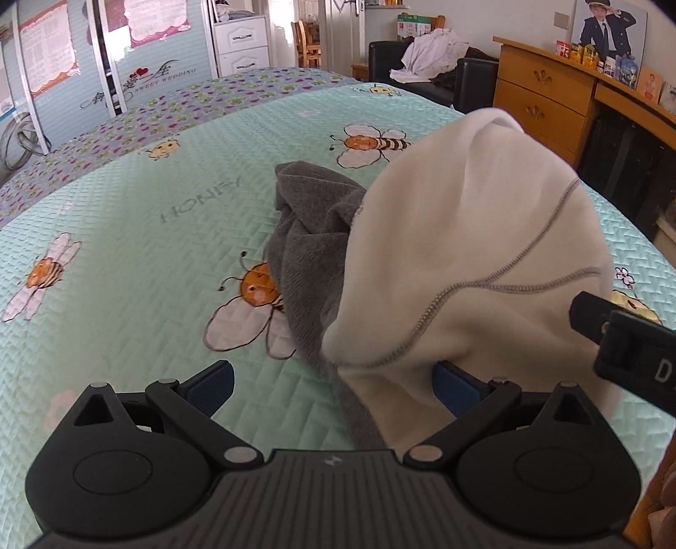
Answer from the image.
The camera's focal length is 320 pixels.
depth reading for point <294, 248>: 8.5 in
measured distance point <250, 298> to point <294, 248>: 3.0 in
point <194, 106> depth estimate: 31.3 in
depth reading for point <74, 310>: 10.4 in
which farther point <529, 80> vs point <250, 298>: point <529, 80>
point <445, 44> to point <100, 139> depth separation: 18.5 in
